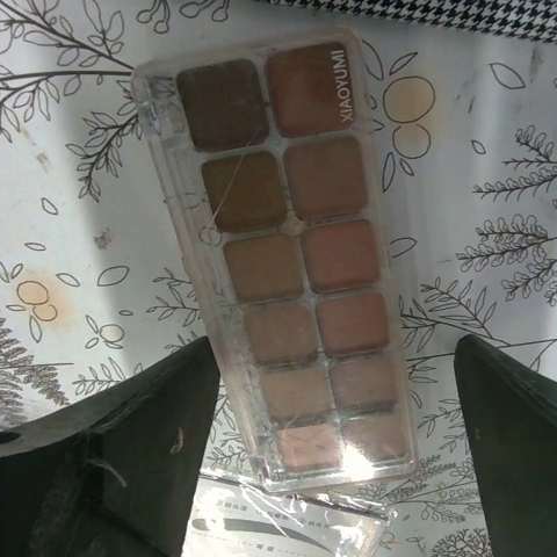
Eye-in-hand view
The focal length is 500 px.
<question>What is the separation between the fingertips and the eyeshadow palette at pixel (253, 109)? Report lengths in m.</question>
<answer>0.070</answer>
